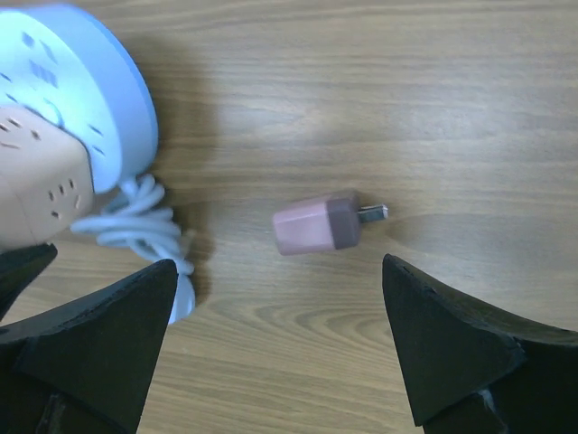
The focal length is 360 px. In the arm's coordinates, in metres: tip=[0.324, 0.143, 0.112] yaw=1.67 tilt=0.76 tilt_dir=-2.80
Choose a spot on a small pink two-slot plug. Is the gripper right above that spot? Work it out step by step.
Small pink two-slot plug: at (323, 223)
Spot straight below the gripper: (299, 243)
Error right in the picture ≈ 0.013 m
Error up in the picture ≈ 0.011 m
Picture right, in the arm's axes = (cos(yaw), sin(yaw)) = (cos(1.67), sin(1.67)) = (-0.099, 0.995)
Picture up, in the arm's axes = (-sin(yaw), cos(yaw)) = (-0.995, -0.099)
Move = error right · picture right + error up · picture up = 0.013 · (-0.099, 0.995) + 0.011 · (-0.995, -0.099) = (-0.012, 0.012) m
Target = tip + move = (0.324, 0.143) + (-0.012, 0.012) = (0.312, 0.155) m
Distance to move = √((-0.012)² + 0.012²) = 0.017 m
Lined up (within 0.02 m)? 0.017 < 0.02, so yes
